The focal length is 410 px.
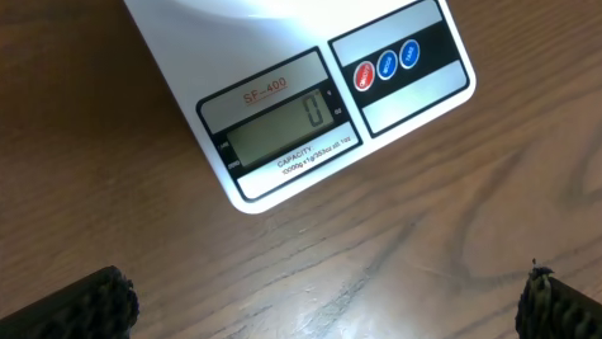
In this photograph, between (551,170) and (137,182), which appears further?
(551,170)

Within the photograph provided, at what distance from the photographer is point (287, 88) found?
0.205m

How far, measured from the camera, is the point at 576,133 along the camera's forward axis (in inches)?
9.89

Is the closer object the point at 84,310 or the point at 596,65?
the point at 84,310

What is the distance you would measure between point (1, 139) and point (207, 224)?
104 mm

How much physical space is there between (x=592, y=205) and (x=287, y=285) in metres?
0.201

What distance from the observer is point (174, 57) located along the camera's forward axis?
195 mm

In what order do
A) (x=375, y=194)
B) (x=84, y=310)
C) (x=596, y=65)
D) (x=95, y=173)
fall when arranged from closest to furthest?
(x=84, y=310) < (x=95, y=173) < (x=375, y=194) < (x=596, y=65)

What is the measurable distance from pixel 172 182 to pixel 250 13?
0.092 meters

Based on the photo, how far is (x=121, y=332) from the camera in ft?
0.328

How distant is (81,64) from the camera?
0.692ft

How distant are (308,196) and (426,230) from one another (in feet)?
0.236

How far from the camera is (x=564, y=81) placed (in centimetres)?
25.1

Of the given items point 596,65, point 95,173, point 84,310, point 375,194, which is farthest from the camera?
point 596,65

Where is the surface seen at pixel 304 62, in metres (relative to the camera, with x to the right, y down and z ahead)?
(0.002, -0.053, 0.205)

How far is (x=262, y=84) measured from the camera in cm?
20.2

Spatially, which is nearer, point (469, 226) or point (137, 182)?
point (137, 182)

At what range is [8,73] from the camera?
0.677ft

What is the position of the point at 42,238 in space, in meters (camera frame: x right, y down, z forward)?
(-0.123, 0.033, 0.207)

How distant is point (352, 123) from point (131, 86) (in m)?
0.115

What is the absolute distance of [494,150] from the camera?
24.2 centimetres

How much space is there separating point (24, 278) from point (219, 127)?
11.6 centimetres

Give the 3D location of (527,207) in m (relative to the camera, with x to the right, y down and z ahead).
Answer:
(0.140, 0.024, 0.245)
